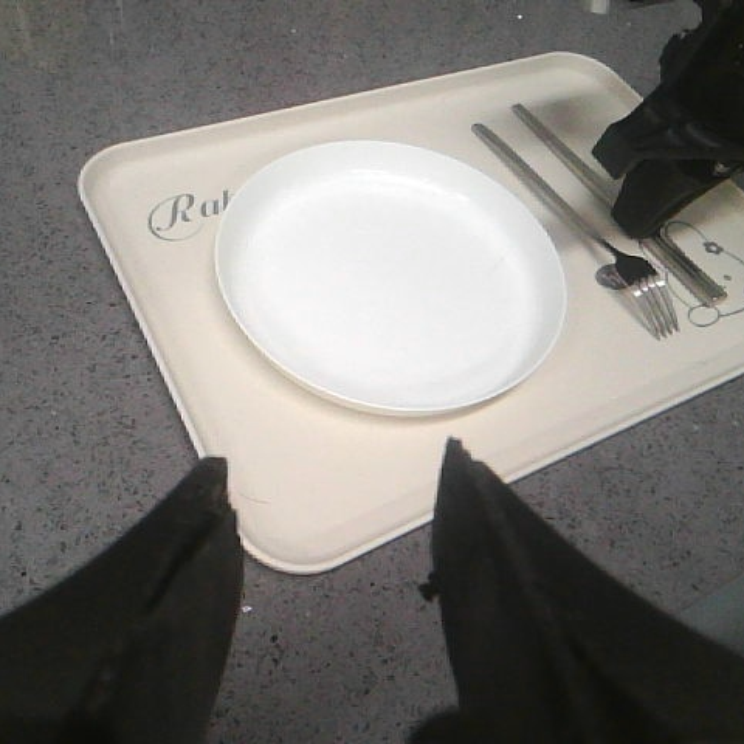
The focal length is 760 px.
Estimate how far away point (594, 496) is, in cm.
34.8
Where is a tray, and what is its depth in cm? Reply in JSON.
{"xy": [334, 479], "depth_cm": 33.5}
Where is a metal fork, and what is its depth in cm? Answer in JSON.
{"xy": [647, 287], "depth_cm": 42.4}
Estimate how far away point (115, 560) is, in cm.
8.5
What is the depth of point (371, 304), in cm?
39.2
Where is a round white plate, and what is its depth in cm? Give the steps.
Pixel: (385, 272)
Endpoints: (216, 249), (565, 307)
Apparent size = sqrt((565 - 216)**2 + (307 - 249)**2) = 354 px
Physical size ~ 18.1 cm
Distance from the camera = focal length * physical size / apparent size = 760 * 18.1 / 354 = 38.9 cm
